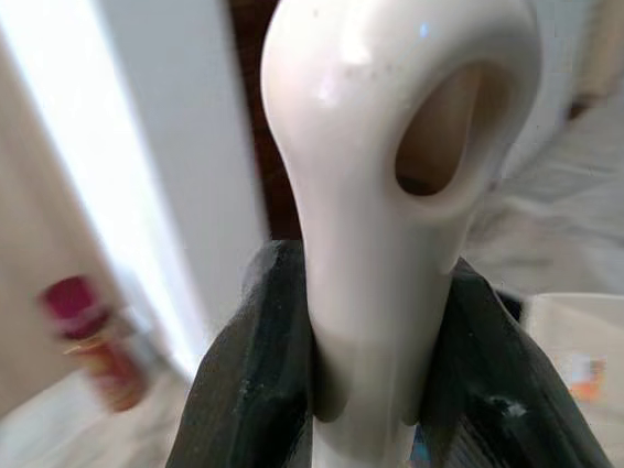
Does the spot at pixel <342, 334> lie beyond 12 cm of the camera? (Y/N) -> N
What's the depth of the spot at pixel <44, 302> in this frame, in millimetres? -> ~849 mm
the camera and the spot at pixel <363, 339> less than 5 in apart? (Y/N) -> Y
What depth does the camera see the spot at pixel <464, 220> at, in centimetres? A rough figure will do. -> ~6 cm
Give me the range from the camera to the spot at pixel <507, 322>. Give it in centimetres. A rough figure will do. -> ~6 cm
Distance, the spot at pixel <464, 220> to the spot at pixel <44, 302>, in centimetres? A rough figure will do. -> ~95 cm
